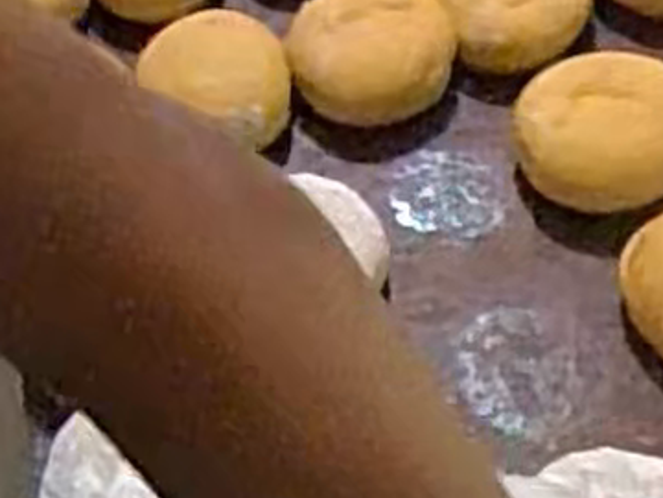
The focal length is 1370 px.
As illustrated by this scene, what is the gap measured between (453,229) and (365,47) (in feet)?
0.350

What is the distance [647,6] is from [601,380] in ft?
0.766

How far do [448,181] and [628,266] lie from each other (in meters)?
0.108

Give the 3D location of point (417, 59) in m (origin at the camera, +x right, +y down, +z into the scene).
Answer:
(0.044, -0.097, 0.705)

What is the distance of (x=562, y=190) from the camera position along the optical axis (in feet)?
2.224

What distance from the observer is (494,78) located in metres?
0.719

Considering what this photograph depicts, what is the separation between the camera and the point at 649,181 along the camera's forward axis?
0.676 meters

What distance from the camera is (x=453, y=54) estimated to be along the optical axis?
0.710 metres

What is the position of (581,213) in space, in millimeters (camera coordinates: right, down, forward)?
(120, -18, 675)

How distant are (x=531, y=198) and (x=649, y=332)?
96mm

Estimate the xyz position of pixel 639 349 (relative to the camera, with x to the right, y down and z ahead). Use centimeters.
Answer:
(13.9, 4.5, 63.7)

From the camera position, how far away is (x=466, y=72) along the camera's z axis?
2.365 ft

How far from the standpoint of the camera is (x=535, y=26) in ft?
2.370

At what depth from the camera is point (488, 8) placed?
728 millimetres

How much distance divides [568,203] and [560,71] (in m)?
0.066

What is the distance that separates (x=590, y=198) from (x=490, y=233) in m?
0.050

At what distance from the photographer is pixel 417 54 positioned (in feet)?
2.314

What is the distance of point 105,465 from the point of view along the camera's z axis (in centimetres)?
57.3
